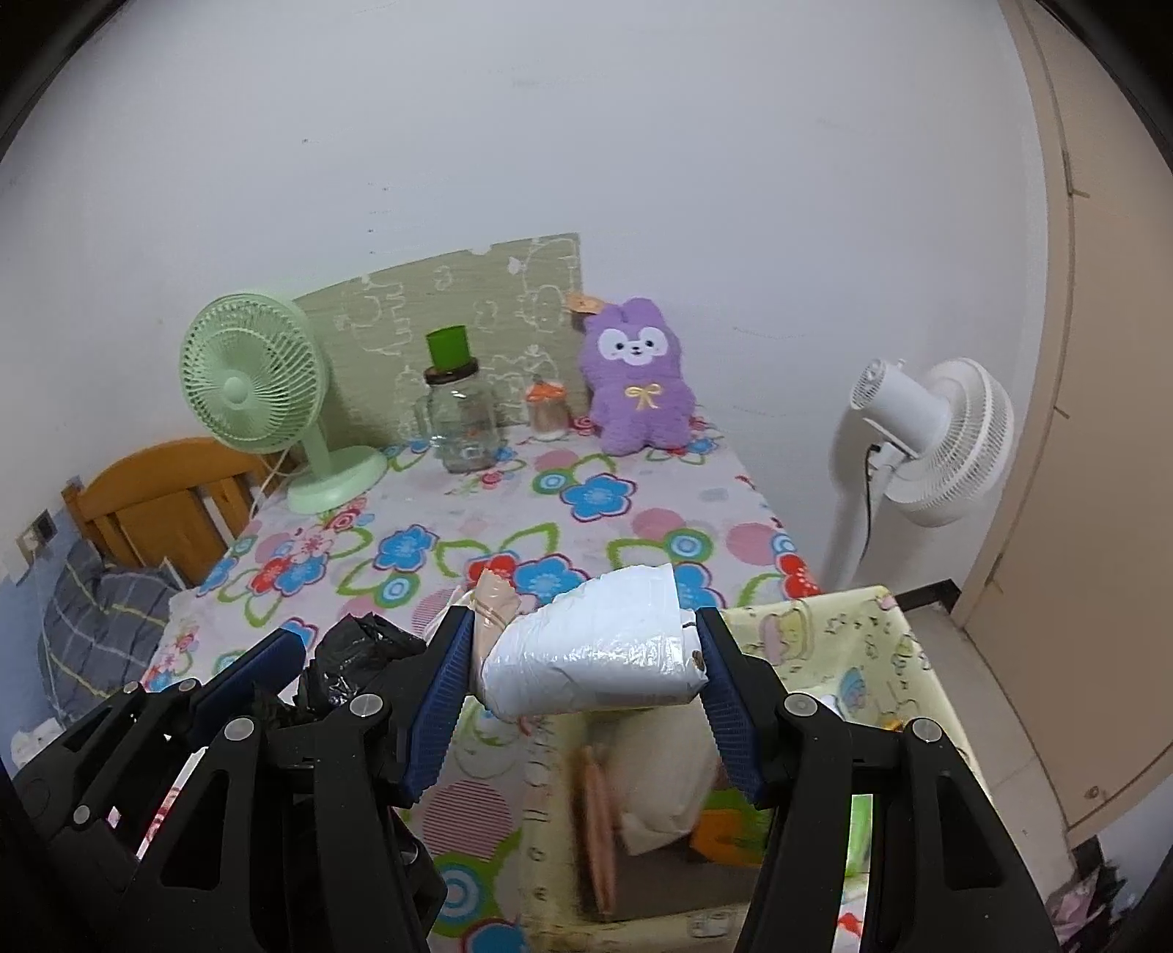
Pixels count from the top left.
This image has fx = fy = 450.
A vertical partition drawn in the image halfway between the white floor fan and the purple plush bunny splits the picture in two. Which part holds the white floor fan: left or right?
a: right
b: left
a
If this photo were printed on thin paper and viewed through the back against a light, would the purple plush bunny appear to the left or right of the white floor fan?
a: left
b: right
b
